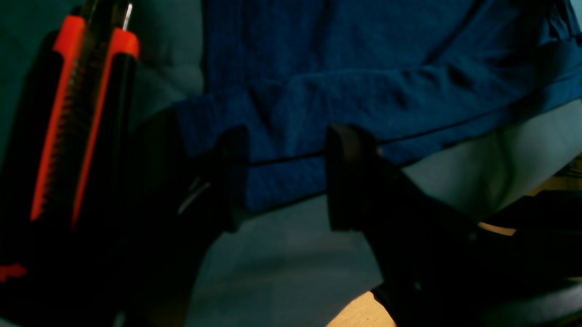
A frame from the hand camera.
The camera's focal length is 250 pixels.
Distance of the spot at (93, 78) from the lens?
The distance from the camera to the spot at (93, 78) is 115 mm.
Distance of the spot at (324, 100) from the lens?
The distance from the camera to the spot at (324, 100) is 161 mm.
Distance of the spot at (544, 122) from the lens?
The distance from the camera to the spot at (544, 122) is 290 mm.
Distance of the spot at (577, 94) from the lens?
The distance from the camera to the spot at (577, 94) is 319 mm.
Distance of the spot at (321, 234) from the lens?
The distance from the camera to the spot at (321, 234) is 172 mm.
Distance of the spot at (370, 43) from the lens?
The distance from the camera to the spot at (370, 43) is 185 mm.
